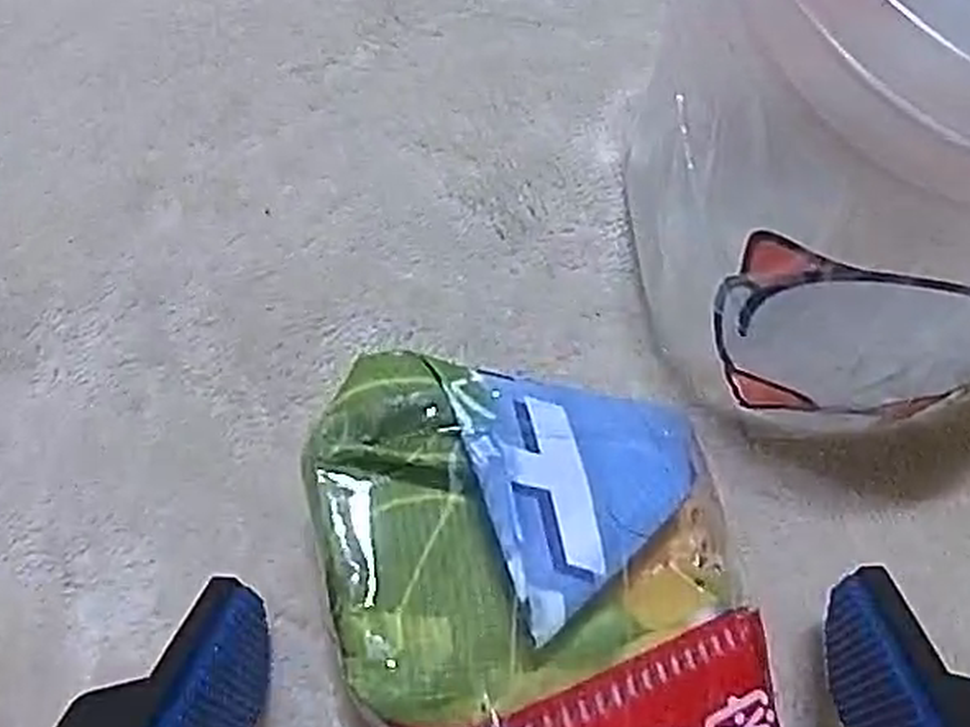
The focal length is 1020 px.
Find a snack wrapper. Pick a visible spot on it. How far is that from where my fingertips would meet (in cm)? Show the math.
Where the fingertips would meet: pixel (555, 608), depth ~ 13.1 cm
Snack wrapper: pixel (553, 649), depth ~ 10.5 cm
Ahead = object depth - fingertip depth = 10.5 - 13.1 = -2.6 cm
Right of the fingertips ~ 0.0 cm
Down from the fingertips ~ -0.2 cm
Total distance = sqrt(ahead**2 + right**2 + down**2) = sqrt((-2.6)**2 + 0.0**2 + (-0.2)**2) = 2.6 cm
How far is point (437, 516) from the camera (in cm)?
11.1
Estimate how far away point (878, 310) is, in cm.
11.6
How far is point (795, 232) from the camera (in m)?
0.113
